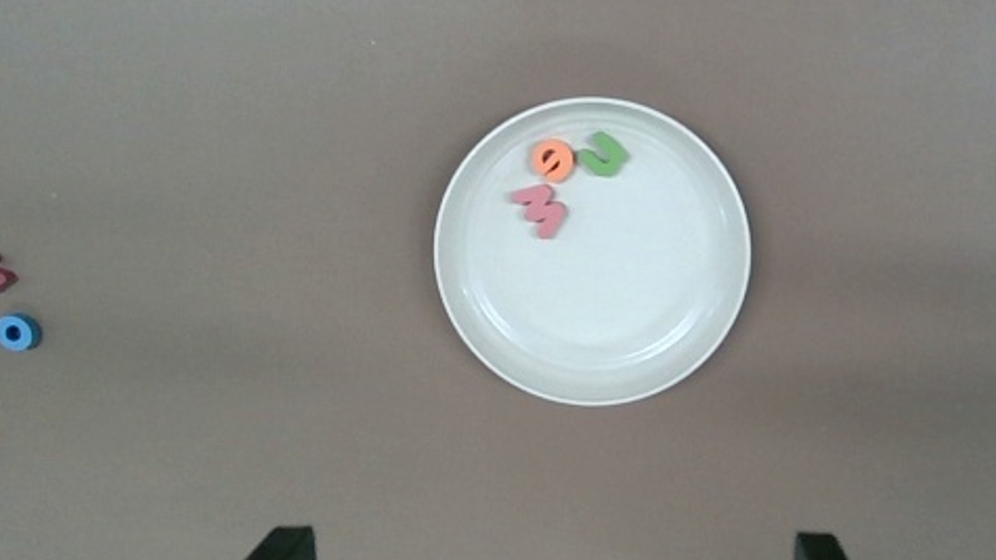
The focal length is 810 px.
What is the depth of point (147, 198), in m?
0.53
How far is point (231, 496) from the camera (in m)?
0.58
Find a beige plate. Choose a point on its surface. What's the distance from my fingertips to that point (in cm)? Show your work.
Where the fingertips would meet: pixel (562, 550), depth: about 16.4 cm
Beige plate: pixel (611, 319), depth: about 54.2 cm
Forward = object depth - fingertip depth = 54.2 - 16.4 = 37.8 cm
Right of the fingertips: about 0.8 cm
Down from the fingertips: about -1.7 cm
Straight-line distance = sqrt(forward^2 + right^2 + down^2) = sqrt(37.8^2 + 0.8^2 + (-1.7)^2) = 37.8 cm
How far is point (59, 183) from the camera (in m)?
0.53
